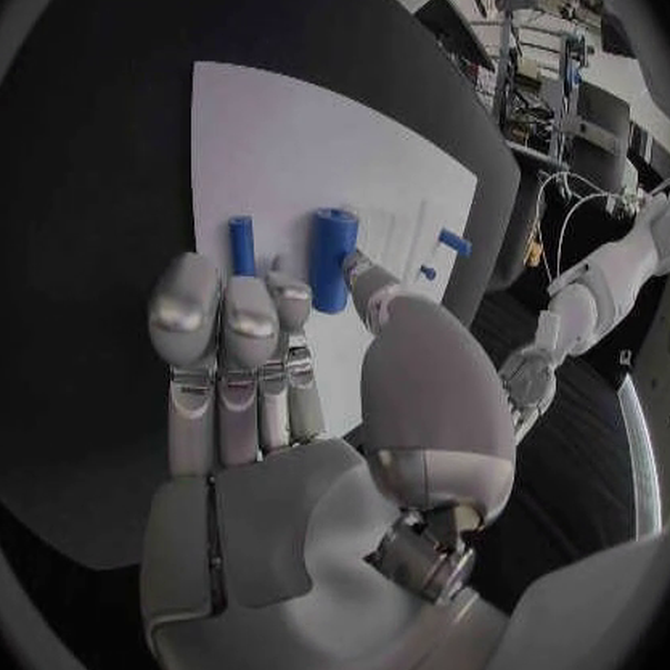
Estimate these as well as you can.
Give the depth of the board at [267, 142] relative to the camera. Roughly 4.2 in.
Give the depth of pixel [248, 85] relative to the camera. Roughly 3.3 in.
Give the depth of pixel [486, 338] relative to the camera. Roughly 55.3 in.
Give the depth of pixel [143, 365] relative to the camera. Roughly 4.9 in.
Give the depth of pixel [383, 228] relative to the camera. Roughly 7.9 in.
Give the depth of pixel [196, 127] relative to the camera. Roughly 3.2 in.
